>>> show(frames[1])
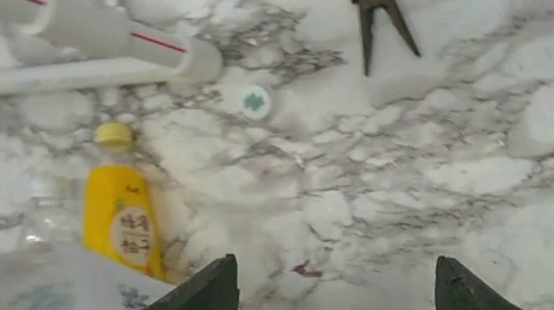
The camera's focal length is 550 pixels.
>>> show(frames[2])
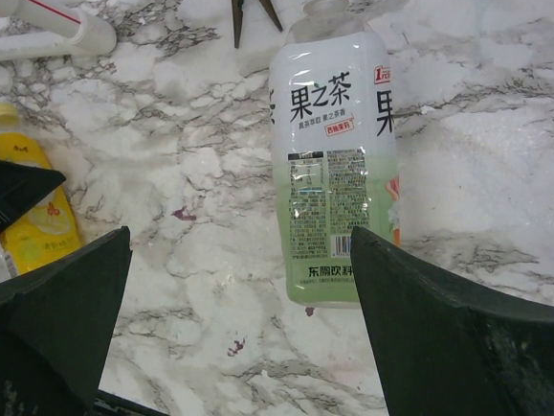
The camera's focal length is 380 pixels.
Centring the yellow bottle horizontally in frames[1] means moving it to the right.
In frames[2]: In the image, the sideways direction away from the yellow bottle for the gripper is right.
